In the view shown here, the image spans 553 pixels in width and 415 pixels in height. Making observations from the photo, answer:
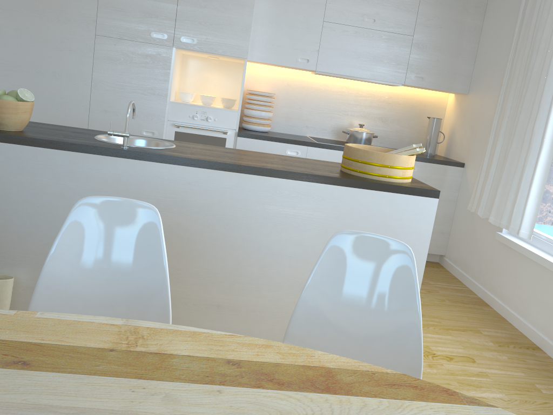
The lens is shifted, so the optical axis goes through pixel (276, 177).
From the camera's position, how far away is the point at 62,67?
3766mm

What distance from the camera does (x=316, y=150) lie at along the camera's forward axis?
4.06 metres

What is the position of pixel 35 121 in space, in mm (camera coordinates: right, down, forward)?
(-1923, -447, 3821)

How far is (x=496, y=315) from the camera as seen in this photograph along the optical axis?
3.36 metres

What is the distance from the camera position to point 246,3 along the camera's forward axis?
380 cm

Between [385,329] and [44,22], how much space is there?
11.5 ft

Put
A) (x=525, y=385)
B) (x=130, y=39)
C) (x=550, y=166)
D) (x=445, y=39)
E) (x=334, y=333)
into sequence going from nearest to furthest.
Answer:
(x=334, y=333)
(x=525, y=385)
(x=550, y=166)
(x=130, y=39)
(x=445, y=39)

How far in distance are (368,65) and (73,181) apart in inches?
111

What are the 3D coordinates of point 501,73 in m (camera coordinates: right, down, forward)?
(1.79, -0.82, 3.79)

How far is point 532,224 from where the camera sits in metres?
3.10

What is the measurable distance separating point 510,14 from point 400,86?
1.01 metres

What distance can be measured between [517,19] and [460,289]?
2100 mm

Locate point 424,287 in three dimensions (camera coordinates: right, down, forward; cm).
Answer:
(115, 86, 371)

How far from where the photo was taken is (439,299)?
138 inches

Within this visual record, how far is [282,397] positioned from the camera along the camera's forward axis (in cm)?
90

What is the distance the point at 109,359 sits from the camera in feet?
3.09

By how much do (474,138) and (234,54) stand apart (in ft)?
7.06

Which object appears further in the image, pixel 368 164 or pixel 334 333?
pixel 368 164

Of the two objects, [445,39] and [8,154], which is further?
[445,39]

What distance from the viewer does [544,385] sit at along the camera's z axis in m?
2.52

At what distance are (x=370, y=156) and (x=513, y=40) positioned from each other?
1979 millimetres

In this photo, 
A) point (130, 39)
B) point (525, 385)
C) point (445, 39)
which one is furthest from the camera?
point (445, 39)
